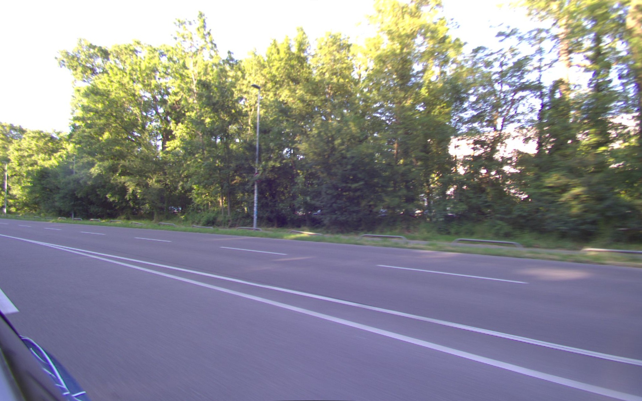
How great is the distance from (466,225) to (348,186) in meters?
5.45

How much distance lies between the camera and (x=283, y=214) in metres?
19.7

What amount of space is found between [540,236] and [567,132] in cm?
571

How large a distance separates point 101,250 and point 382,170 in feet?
41.9

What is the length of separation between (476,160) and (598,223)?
212 inches

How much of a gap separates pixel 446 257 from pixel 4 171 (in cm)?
7984

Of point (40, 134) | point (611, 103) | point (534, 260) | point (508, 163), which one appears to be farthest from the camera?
point (40, 134)

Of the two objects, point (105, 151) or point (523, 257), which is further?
point (105, 151)

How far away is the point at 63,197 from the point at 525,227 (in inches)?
1642

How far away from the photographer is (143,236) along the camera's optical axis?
16.2m

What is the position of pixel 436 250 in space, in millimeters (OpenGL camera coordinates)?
(3732, -1526, -10344)

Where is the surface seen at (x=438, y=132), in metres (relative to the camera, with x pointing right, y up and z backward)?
(6.05, 3.23, -16.48)

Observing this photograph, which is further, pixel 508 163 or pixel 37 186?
pixel 37 186

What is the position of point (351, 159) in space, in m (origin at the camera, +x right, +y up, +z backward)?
(1.64, 1.79, -15.30)

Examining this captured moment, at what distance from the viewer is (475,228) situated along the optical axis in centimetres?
1449

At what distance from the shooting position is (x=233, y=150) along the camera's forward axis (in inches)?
988

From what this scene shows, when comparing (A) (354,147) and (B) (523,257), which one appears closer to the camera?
(B) (523,257)

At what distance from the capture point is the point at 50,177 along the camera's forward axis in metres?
40.3

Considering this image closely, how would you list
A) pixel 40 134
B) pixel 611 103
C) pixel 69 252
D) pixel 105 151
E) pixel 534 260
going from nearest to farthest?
pixel 534 260 < pixel 69 252 < pixel 611 103 < pixel 105 151 < pixel 40 134

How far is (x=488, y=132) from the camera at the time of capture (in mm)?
16722

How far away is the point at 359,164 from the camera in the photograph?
52.0 ft

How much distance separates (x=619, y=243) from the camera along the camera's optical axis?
10.8 m

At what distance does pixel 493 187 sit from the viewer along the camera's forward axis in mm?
15480
